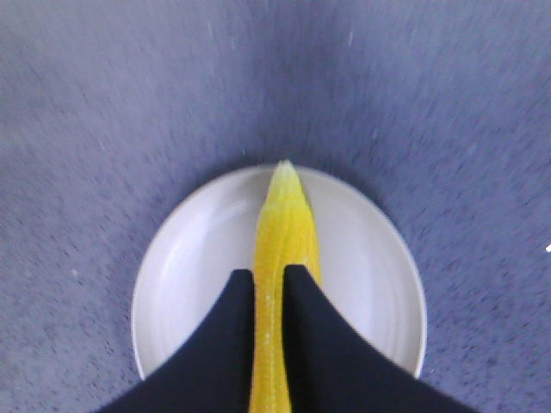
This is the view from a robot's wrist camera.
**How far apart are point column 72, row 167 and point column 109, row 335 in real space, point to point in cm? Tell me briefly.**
Roughly 14 cm in a straight line.

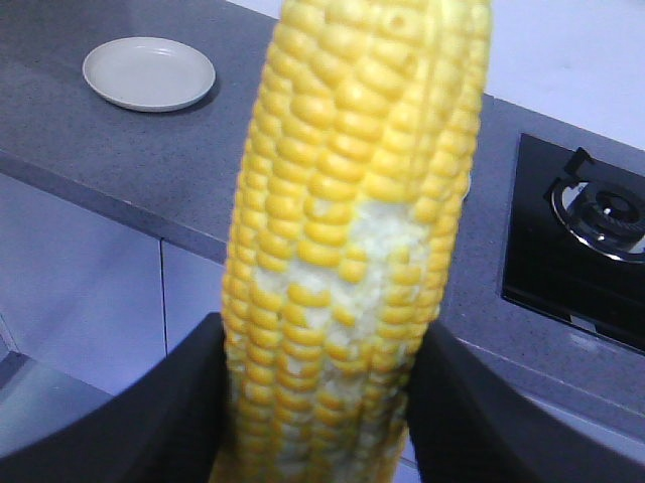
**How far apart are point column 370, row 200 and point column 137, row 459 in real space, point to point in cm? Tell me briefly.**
Roughly 5 cm in a straight line.

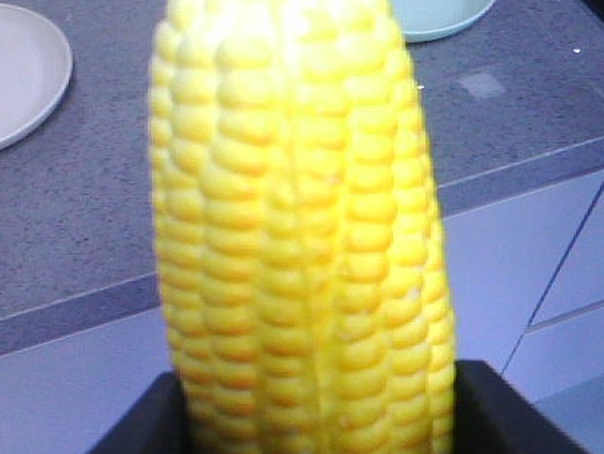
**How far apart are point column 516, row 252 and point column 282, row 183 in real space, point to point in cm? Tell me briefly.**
Roughly 68 cm in a straight line.

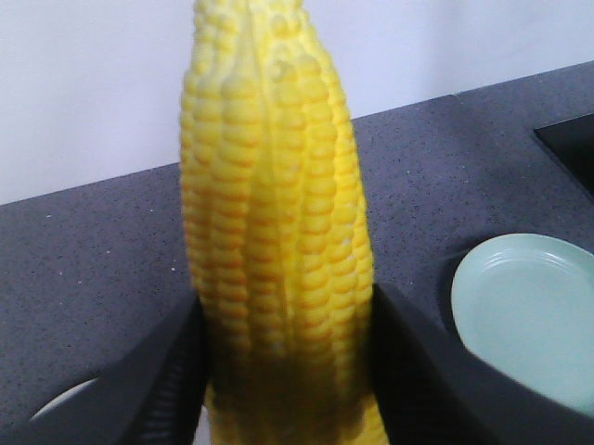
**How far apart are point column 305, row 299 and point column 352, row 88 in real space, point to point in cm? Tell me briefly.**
Roughly 51 cm in a straight line.

